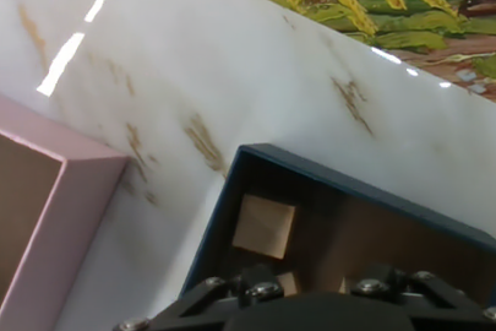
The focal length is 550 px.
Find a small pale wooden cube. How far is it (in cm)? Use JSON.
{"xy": [265, 223], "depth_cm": 31.3}
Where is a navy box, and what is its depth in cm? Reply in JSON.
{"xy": [360, 227], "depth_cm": 33.7}
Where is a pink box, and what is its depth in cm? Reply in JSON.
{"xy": [25, 175], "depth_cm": 35.4}
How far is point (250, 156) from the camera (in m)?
0.301
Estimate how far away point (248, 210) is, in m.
0.314
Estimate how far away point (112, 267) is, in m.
0.350
